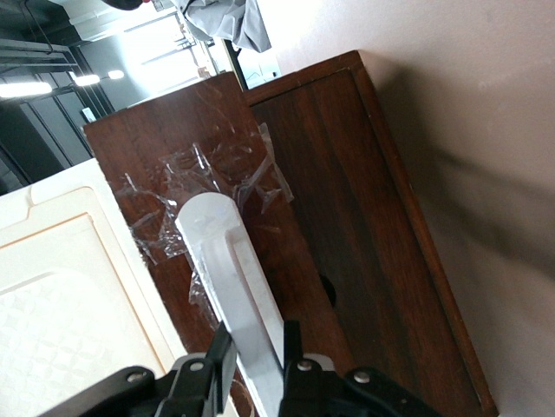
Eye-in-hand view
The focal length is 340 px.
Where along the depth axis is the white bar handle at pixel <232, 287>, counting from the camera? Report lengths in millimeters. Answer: ~144 millimeters.
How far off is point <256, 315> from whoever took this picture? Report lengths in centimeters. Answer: ~14.4 centimeters.
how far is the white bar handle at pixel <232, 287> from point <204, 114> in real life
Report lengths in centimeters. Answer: ~8.9 centimeters.
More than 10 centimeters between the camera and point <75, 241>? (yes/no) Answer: Yes.
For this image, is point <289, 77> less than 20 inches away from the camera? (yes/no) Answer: Yes.
